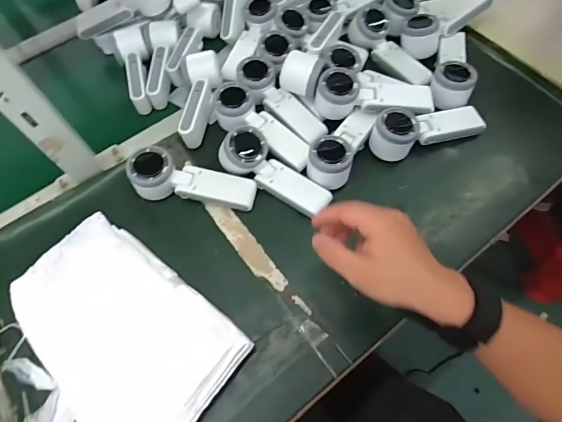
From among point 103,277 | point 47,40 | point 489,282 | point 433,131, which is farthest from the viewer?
point 489,282

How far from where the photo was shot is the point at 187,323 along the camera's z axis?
0.437 meters

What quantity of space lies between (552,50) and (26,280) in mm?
895

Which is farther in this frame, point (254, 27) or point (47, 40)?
point (47, 40)

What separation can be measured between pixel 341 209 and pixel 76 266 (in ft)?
1.025

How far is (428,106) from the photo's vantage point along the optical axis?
54.1 cm

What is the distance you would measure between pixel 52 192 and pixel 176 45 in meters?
0.297

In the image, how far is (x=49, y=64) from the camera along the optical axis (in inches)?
41.11

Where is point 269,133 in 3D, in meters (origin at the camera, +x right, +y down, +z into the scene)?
(-0.015, -0.111, 0.548)

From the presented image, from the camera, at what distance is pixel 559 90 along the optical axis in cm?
60.4

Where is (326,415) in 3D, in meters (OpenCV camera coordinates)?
(0.075, 0.327, 0.655)

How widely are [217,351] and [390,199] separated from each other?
0.981 ft

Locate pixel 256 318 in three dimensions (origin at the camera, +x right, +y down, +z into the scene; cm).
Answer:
(-2.8, 12.6, 47.7)

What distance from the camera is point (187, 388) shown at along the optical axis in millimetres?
411

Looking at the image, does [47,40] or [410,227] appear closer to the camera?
[410,227]

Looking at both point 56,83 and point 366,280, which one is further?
point 56,83

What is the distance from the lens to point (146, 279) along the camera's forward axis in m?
0.458

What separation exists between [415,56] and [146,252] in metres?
0.501

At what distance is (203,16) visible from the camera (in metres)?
0.659

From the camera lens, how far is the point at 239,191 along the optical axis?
52.2 centimetres

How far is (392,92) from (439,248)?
0.223 metres

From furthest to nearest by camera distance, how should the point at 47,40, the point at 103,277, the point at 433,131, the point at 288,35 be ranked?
the point at 47,40 > the point at 288,35 > the point at 433,131 > the point at 103,277

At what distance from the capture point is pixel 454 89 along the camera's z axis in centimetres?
55.0
